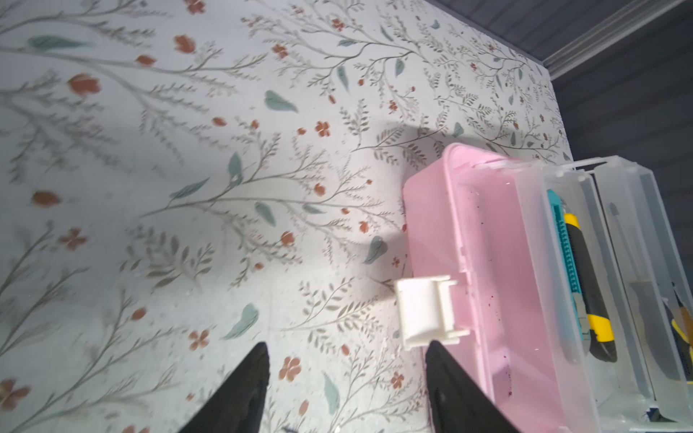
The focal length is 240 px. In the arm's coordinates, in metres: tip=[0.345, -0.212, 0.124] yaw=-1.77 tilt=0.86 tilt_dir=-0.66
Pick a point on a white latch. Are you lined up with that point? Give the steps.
White latch: pixel (424, 304)
Going straight down, the gripper lands at: (279, 325)
Gap right in the image ~ 0.104 m
Gap up in the image ~ 0.013 m
Image right, in the arm's axes = (cos(yaw), sin(yaw)) = (cos(-1.77), sin(-1.77)) = (-0.198, -0.980)
Image up, in the arm's axes = (-sin(yaw), cos(yaw)) = (0.980, -0.198)
Move = gap right * image right + gap up * image up = 0.104 * (-0.198, -0.980) + 0.013 * (0.980, -0.198) = (-0.008, -0.104) m
New position = tip + move = (0.345, -0.212) + (-0.008, -0.104) = (0.337, -0.316) m
Length of the move = sqrt((-0.008)**2 + (-0.104)**2) = 0.104 m
Lined up (within 0.02 m)? 0.104 >= 0.02, so no
